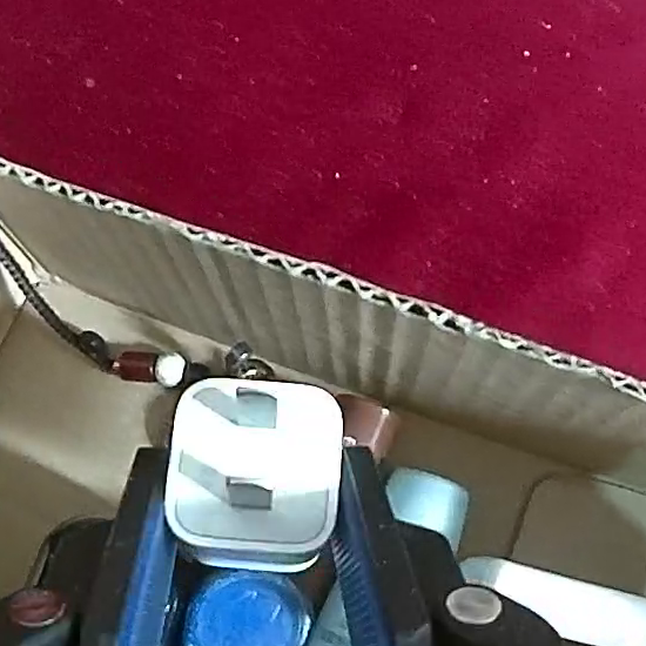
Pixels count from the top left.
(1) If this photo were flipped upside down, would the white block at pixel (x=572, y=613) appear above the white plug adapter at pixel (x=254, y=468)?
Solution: yes
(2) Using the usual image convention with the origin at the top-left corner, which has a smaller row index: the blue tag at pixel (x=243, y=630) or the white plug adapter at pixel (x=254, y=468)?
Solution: the white plug adapter
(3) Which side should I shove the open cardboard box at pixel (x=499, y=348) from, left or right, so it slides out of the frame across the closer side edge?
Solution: left
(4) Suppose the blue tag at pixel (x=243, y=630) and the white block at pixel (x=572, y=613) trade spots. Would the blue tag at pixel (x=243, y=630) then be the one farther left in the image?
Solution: no
